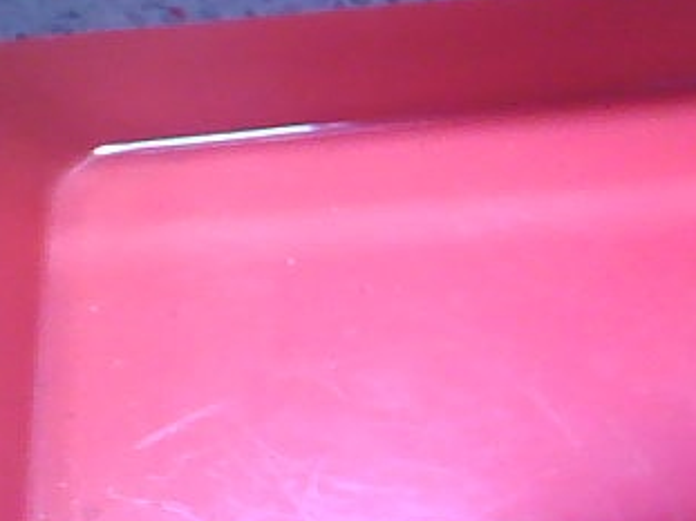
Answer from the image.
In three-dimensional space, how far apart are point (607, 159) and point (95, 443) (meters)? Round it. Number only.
0.11
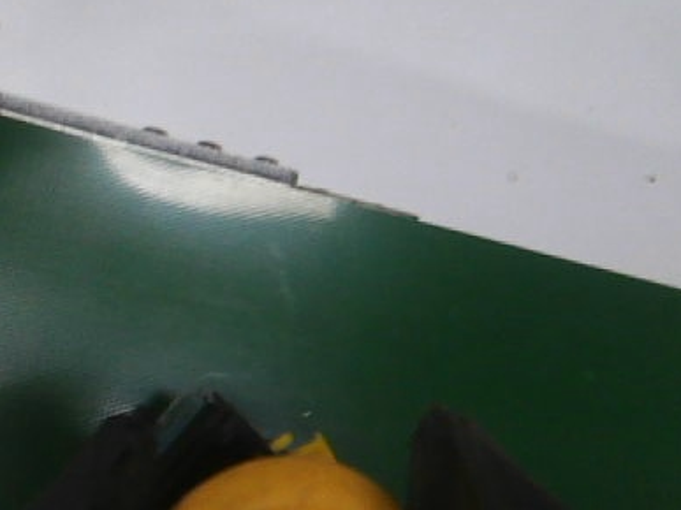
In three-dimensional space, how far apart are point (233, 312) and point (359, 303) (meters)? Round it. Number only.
0.03
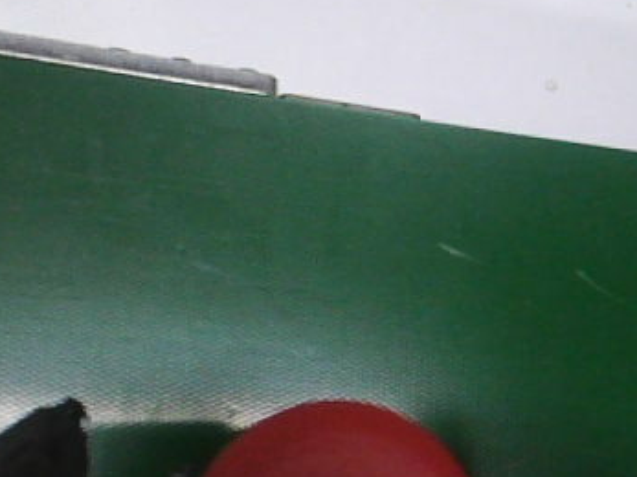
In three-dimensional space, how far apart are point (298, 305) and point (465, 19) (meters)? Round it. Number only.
0.14
